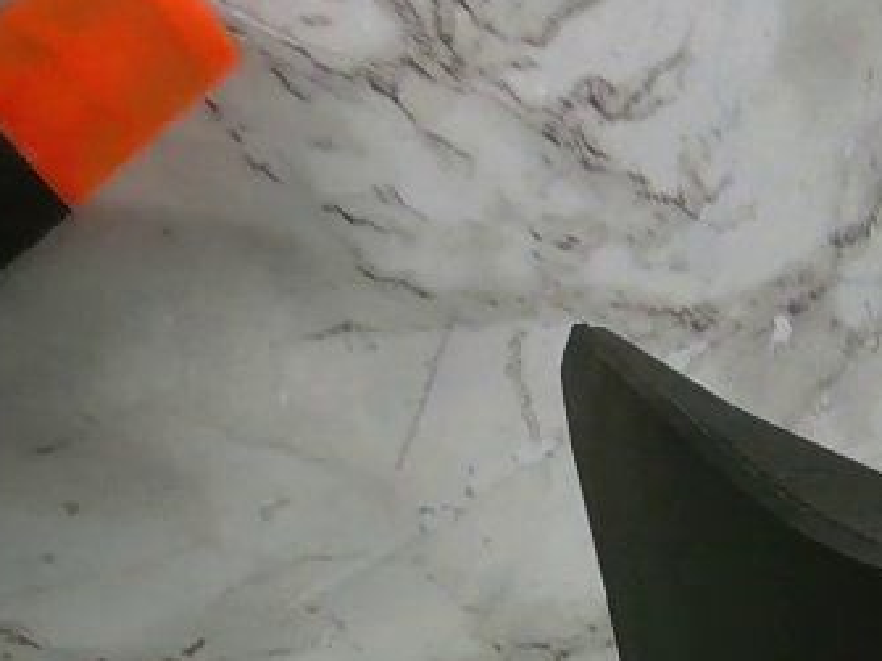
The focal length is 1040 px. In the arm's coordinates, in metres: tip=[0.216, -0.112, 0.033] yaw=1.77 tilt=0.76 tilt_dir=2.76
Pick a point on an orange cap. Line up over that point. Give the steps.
Orange cap: at (114, 40)
Where the gripper would land: (210, 299)
Gap right in the image ≈ -0.019 m
Gap up in the image ≈ 0.045 m
Image right, in the arm's axes = (cos(yaw), sin(yaw)) = (cos(1.77), sin(1.77)) = (-0.198, 0.980)
Image up, in the arm's axes = (-sin(yaw), cos(yaw)) = (-0.980, -0.198)
Move = gap right * image right + gap up * image up = -0.019 * (-0.198, 0.980) + 0.045 * (-0.980, -0.198) = (-0.040, -0.028) m
Target = tip + move = (0.216, -0.112) + (-0.040, -0.028) = (0.176, -0.140) m
Length of the move = sqrt((-0.040)^2 + (-0.028)^2) = 0.049 m
Lined up before the move (within 0.02 m)? 0.049 >= 0.02, so no
